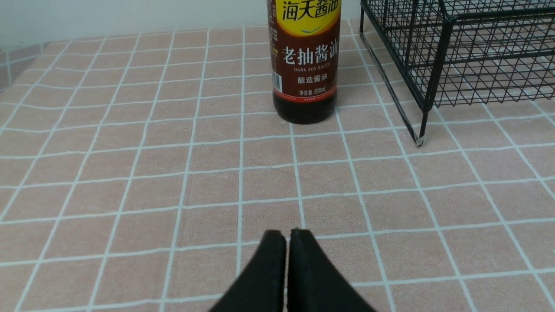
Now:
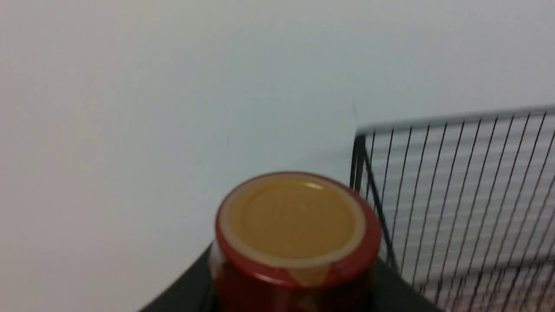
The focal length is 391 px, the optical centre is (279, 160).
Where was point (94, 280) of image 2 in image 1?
out of view
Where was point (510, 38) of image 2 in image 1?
out of view
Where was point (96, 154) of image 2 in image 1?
out of view
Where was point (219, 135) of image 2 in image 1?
out of view
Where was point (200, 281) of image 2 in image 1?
on the gripper
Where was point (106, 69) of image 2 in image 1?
out of view
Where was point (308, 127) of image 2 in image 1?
out of view
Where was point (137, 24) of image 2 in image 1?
out of view
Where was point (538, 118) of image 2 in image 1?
out of view
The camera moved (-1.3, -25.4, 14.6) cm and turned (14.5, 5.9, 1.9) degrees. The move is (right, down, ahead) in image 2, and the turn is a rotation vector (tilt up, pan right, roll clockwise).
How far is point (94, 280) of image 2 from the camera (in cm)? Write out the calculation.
In image 1: out of view, so can't triangulate
Depth ≈ 34.0 cm
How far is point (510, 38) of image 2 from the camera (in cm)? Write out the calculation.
In image 1: out of view, so can't triangulate
Depth ≈ 29.9 cm
